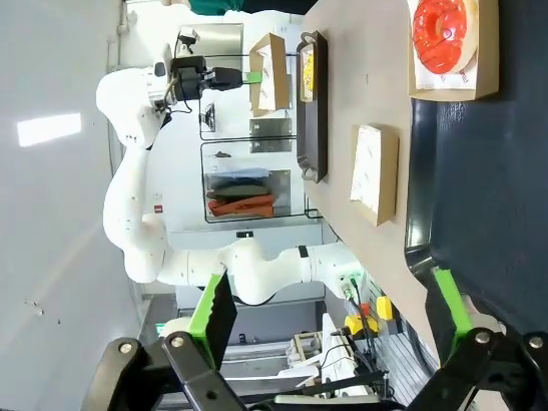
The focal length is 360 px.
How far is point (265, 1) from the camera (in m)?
2.563
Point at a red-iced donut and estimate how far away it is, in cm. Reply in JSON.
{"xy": [444, 29], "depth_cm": 30.4}
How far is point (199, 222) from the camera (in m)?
4.218
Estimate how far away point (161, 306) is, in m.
4.080
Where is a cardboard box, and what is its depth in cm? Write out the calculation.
Position in the image: (379, 162)
Endpoints: (372, 222), (375, 125)
Span in pixels = sqrt((375 - 372)^2 + (222 - 125)^2) = 97 px
Physical span: about 15.3 cm
Depth = focal length * physical span / span in pixels = 360 * 15.3 / 97 = 56.8 cm
